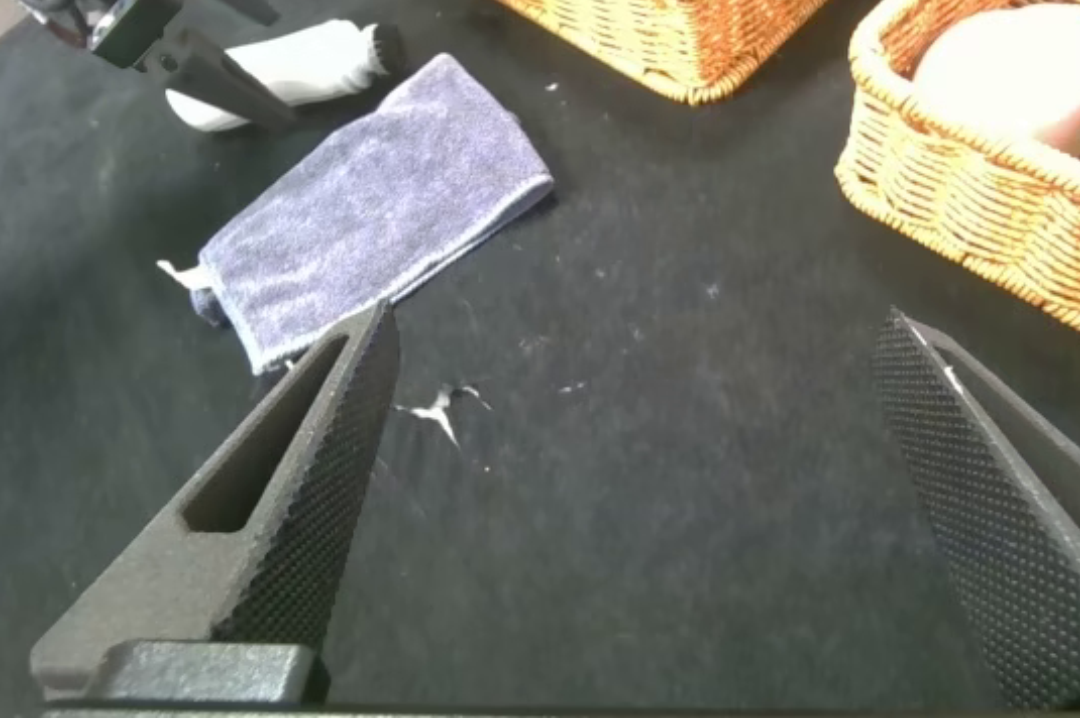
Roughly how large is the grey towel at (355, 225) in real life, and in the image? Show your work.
True size ≈ 17.0 cm
Endpoints: (228, 319), (508, 113)
Size in the image = √((508 − 228)² + (319 − 113)²) = 348 px
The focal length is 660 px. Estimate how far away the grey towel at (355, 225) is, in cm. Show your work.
Depth = focal length × true size ÷ size in the image = 660 × 17.0 ÷ 348 = 32.2 cm
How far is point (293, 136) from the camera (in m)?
0.399
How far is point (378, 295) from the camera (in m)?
0.322
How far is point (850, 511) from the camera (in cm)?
23.2
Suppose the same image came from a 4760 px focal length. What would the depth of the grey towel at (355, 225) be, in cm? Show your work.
Depth = focal length × true size ÷ size in the image = 4760 × 17.0 ÷ 348 = 232.5 cm
